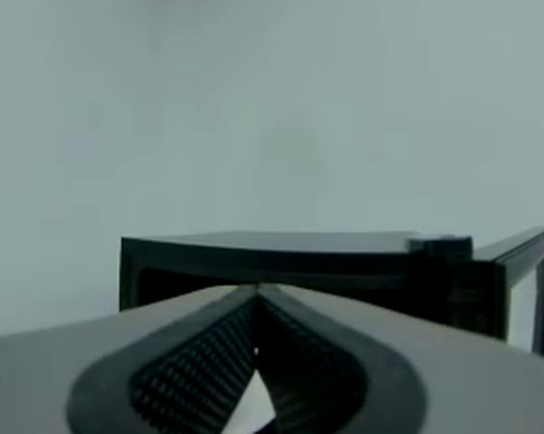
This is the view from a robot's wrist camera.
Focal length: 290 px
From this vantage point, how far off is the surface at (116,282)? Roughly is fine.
about 40 inches
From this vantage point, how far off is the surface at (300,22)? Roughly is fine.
about 33 inches
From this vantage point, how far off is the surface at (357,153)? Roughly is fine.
about 31 inches
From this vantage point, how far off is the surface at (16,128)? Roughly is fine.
about 26 inches
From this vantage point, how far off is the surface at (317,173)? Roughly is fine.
about 33 inches
